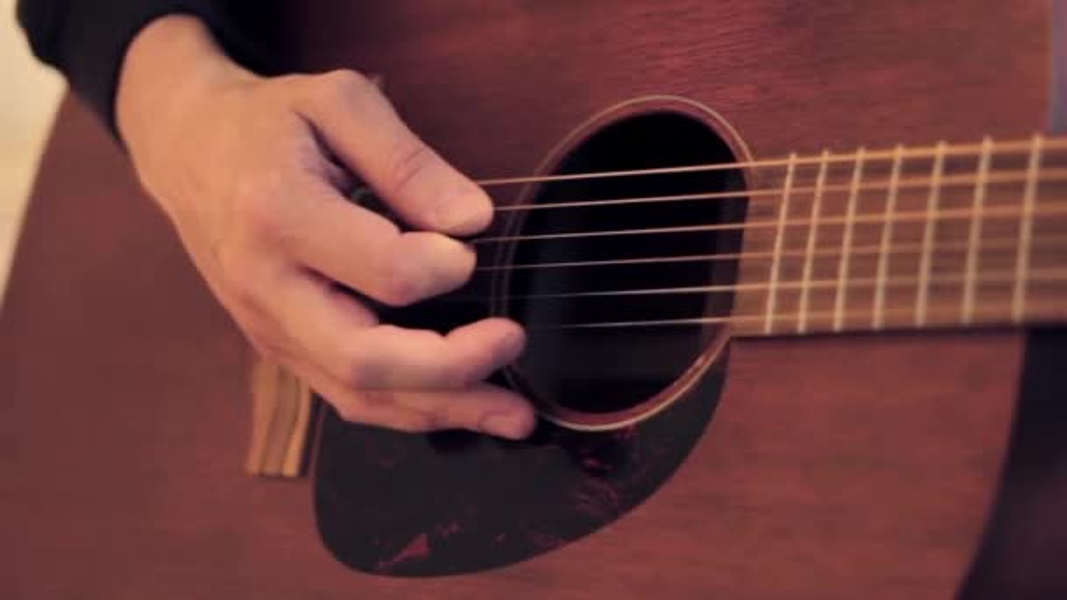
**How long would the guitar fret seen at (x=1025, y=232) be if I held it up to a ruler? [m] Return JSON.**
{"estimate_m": 0.05}

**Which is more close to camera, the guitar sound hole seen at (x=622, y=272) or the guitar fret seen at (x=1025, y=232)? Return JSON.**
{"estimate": "guitar fret"}

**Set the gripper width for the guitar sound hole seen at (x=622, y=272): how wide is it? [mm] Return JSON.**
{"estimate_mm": 112}

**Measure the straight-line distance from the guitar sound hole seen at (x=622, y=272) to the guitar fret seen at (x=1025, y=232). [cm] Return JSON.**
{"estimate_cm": 17}

